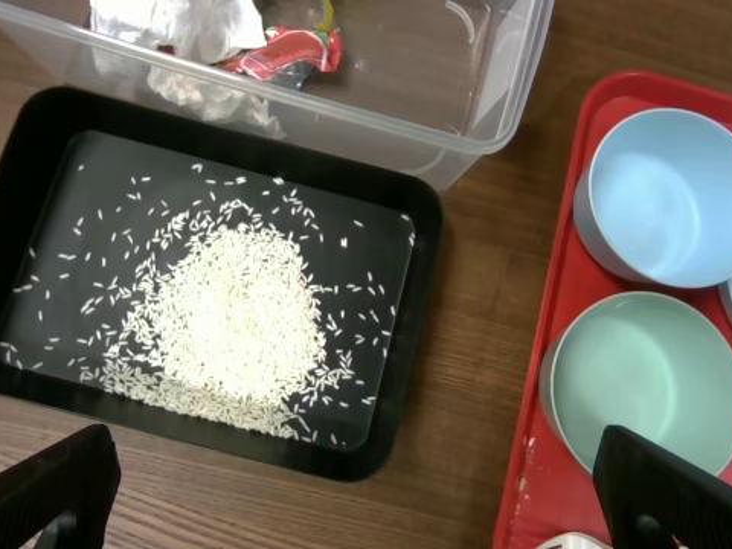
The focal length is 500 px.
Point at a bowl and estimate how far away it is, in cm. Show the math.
Location: (670, 197)
Edge pixels: (659, 283), (684, 111)
Span in the image = √((684 - 659)² + (283 - 111)²) = 174 px
Actual span ≈ 11.6 cm
Distance from the camera = focal length · actual span / span in the image = 500 · 11.6 / 174 = 33.3 cm
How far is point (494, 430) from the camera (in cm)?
32.8
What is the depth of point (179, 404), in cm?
31.6
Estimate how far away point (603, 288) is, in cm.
35.0
